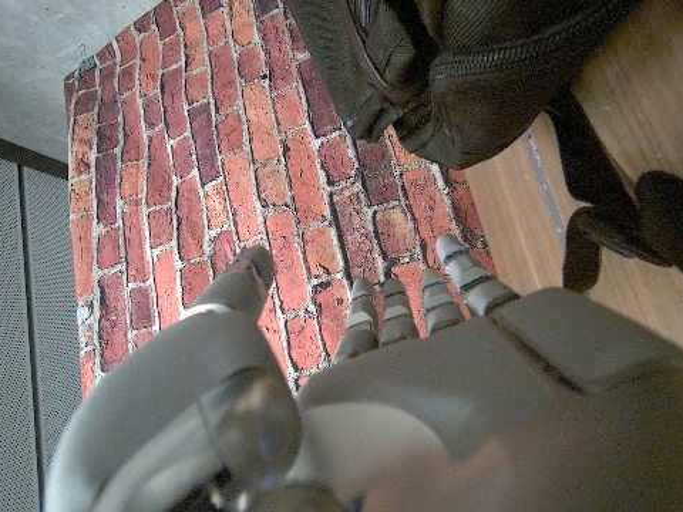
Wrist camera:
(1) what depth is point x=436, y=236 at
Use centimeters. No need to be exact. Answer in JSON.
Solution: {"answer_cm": 54}
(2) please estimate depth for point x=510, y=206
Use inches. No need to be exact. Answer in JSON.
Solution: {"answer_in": 15}
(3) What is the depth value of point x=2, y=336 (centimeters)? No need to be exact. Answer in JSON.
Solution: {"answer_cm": 111}
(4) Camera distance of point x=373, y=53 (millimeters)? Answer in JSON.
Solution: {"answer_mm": 194}
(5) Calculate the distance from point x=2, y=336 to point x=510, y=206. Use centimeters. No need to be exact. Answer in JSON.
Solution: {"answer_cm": 158}
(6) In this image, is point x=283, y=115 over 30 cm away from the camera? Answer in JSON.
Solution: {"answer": true}
